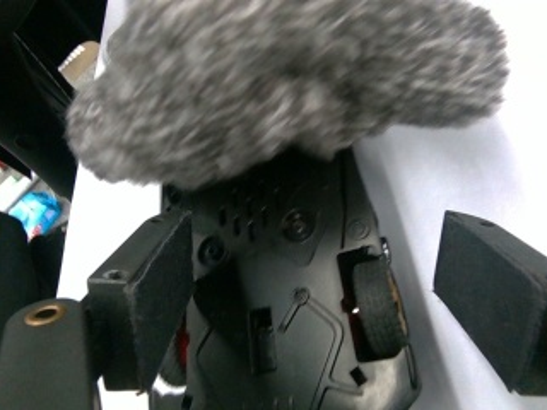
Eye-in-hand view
Along the camera's viewing axis, the black toy car @ [293, 282] is eighty-nine millimetres out.
distance from the point at [315, 392] to the point at [395, 333] is roughly twenty-six millimetres
The vector from the point at [187, 202] to the black toy car @ [293, 282] has a length of thirty-nine millimetres.
The straight-line distance between the point at [17, 77] and the point at [47, 253] is one hundred eighty-three millimetres.
Along the optical axis, the point at [382, 214] lies beyond the point at [315, 392] by thirty-six millimetres.
The straight-line distance between the point at [382, 214] and the point at [376, 183] is thirteen millimetres.
